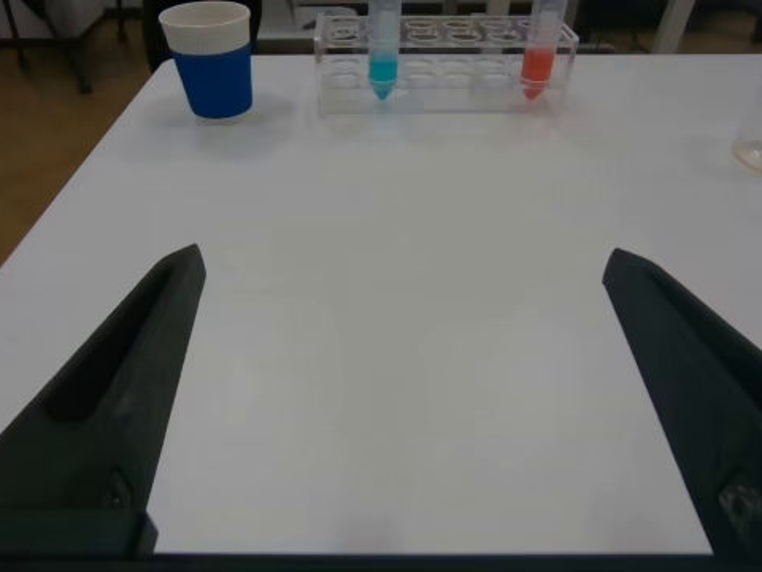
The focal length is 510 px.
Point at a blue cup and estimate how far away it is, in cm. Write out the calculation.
Location: (216, 85)
Edges: (174, 61), (249, 59)
Size in the image = √((249 - 174)² + (61 - 59)²) = 75 px
True size ≈ 6.5 cm
Distance from the camera = focal length × true size / size in the image = 510 × 6.5 / 75 = 44.2 cm
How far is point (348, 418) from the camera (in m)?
0.260
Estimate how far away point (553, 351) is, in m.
0.290
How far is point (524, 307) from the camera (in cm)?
31.5
